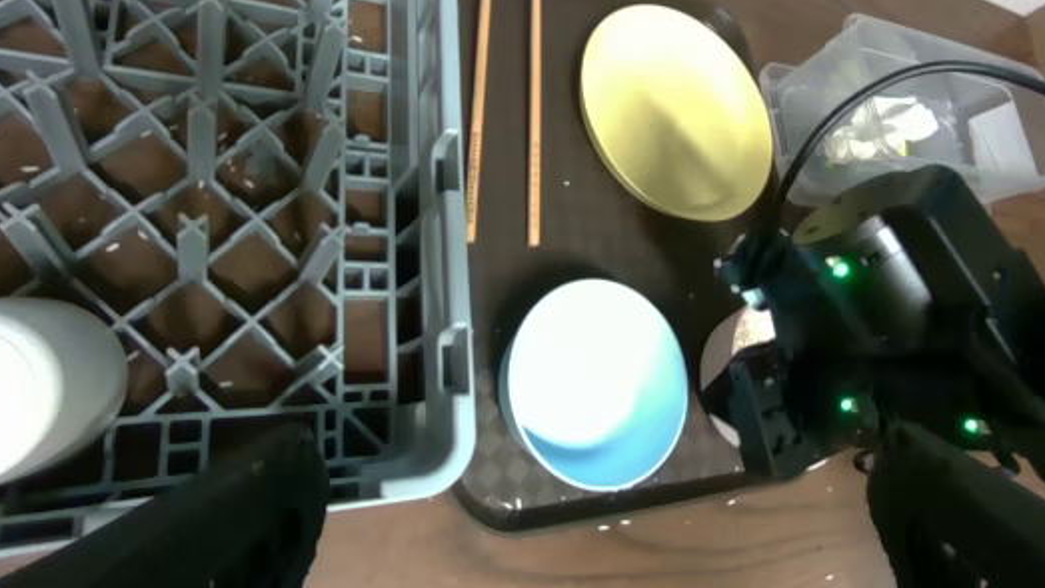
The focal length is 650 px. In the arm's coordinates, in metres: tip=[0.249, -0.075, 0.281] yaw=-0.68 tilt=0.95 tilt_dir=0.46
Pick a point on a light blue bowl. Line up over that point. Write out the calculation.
Light blue bowl: pixel (592, 397)
Spot straight below the gripper: (302, 474)
Error right in the picture: about 0.166 m
Error up in the picture: about 0.049 m
Picture right, in the arm's axes = (cos(yaw), sin(yaw)) = (cos(-0.68), sin(-0.68)) = (0.778, -0.629)
Picture up, in the arm's axes = (-sin(yaw), cos(yaw)) = (0.629, 0.778)
Move = error right * picture right + error up * picture up = 0.166 * (0.778, -0.629) + 0.049 * (0.629, 0.778) = (0.160, -0.066) m
Target = tip + move = (0.249, -0.075) + (0.160, -0.066) = (0.409, -0.141) m
Distance to move = sqrt(0.160^2 + (-0.066)^2) = 0.173 m
Lined up to begin with (within 0.02 m)? 0.173 >= 0.02, so no
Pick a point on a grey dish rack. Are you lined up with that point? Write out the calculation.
Grey dish rack: pixel (206, 71)
Spot straight below the gripper: (302, 474)
Error right in the picture: about -0.080 m
Error up in the picture: about 0.190 m
Picture right, in the arm's axes = (cos(yaw), sin(yaw)) = (cos(-0.68), sin(-0.68)) = (0.778, -0.629)
Picture up, in the arm's axes = (-sin(yaw), cos(yaw)) = (0.629, 0.778)
Move = error right * picture right + error up * picture up = -0.080 * (0.778, -0.629) + 0.190 * (0.629, 0.778) = (0.057, 0.198) m
Target = tip + move = (0.249, -0.075) + (0.057, 0.198) = (0.306, 0.123) m
Distance to move = sqrt(0.057^2 + 0.198^2) = 0.206 m
Lined up (within 0.02 m)? 0.206 >= 0.02, so no
